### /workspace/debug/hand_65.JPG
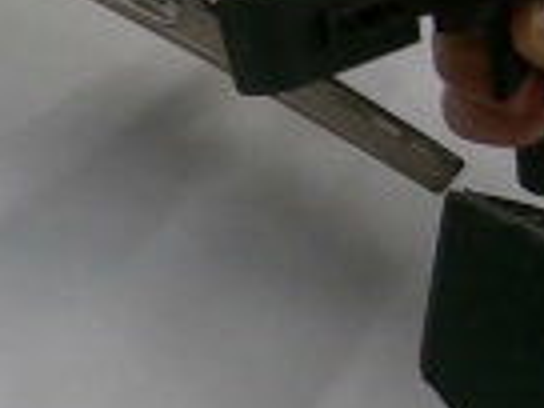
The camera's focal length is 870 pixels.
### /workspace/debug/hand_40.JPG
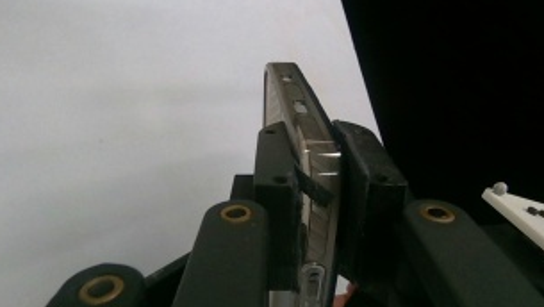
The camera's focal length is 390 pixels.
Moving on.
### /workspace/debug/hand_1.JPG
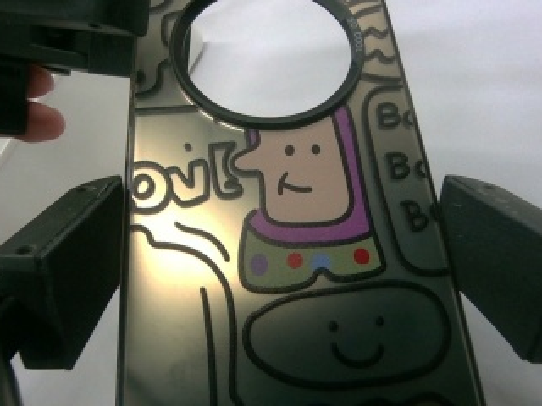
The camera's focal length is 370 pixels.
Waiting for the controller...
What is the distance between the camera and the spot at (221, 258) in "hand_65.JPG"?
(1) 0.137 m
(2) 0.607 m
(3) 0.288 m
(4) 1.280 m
3
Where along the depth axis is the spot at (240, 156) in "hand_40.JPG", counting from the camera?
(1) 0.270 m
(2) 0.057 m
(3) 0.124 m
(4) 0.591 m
1
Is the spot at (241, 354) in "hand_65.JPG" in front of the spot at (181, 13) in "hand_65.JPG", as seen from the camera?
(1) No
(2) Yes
1
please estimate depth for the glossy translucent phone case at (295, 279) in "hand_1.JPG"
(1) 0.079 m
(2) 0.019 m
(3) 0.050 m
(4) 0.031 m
1
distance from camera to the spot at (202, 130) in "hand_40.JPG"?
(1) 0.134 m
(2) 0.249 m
2
